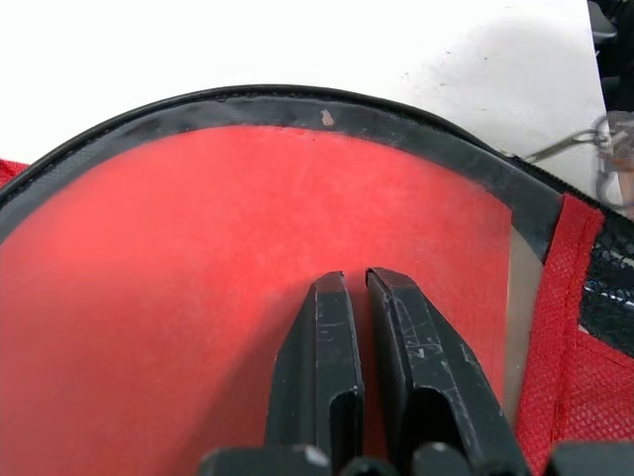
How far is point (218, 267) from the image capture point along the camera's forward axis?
0.353 ft

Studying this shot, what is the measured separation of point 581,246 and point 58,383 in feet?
0.474

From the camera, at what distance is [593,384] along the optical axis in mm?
95

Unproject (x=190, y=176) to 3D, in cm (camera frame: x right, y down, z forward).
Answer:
(-4.0, -2.0, 12.2)

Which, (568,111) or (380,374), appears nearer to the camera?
(380,374)

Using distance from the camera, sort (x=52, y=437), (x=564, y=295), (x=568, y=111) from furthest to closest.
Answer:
(x=568, y=111) → (x=564, y=295) → (x=52, y=437)

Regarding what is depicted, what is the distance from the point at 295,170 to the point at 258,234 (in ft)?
0.089

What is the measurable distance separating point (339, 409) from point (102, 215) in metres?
0.091

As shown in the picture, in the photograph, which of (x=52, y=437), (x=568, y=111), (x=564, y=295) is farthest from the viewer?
(x=568, y=111)

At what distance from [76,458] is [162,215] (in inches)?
2.50

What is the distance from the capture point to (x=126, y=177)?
12.0 cm

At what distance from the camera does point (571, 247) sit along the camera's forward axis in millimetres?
116

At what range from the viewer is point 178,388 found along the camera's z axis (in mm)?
92

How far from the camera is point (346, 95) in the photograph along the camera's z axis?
0.469 feet

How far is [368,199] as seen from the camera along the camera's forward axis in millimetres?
123

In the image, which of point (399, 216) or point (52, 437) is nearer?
point (52, 437)

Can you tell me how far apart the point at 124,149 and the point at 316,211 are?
0.065 m

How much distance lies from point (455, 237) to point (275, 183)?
5.8 cm

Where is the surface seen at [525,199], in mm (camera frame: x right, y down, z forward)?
(67, -13, 125)

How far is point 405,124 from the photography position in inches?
5.52

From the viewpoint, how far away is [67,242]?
107mm

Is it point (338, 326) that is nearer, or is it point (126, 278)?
point (338, 326)

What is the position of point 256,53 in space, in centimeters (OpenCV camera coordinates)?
(-3.1, -9.4, 19.6)
